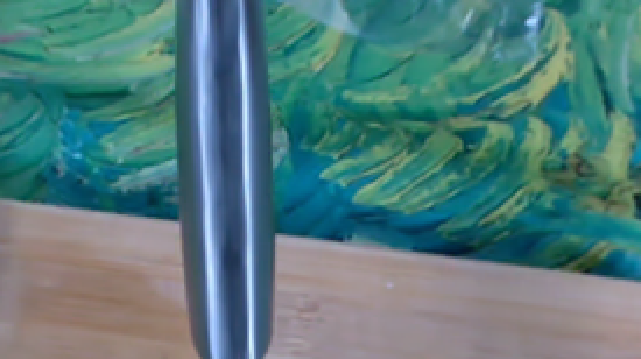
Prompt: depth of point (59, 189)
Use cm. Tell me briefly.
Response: The camera sees point (59, 189) at a depth of 33.9 centimeters.

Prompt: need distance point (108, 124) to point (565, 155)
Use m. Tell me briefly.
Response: Straight-line distance, point (108, 124) to point (565, 155): 0.154 meters.

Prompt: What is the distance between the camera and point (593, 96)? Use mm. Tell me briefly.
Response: From the lens, point (593, 96) is about 373 millimeters away.

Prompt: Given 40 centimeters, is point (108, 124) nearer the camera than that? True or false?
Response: True.

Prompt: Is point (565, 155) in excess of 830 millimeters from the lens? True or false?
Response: False.

